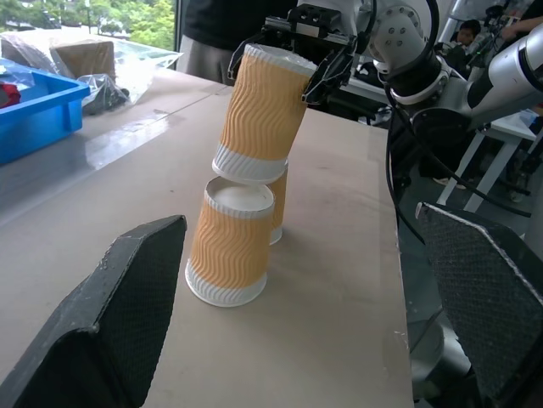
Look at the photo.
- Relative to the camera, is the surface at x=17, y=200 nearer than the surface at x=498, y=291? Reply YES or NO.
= NO.
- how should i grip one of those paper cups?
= hold it gently around the sides so the paper doesn't get crushed.
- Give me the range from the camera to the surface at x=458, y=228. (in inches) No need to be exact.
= 3
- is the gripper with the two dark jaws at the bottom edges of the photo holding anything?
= no, nothing
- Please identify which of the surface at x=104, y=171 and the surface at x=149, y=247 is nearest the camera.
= surface at x=149, y=247
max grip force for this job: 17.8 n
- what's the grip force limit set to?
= 17.8 n
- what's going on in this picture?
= a robot arm is holding a tan paper cup over other upside-down cups on a table, with a blue bin off to the left.
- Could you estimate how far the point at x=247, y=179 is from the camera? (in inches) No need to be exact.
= 9
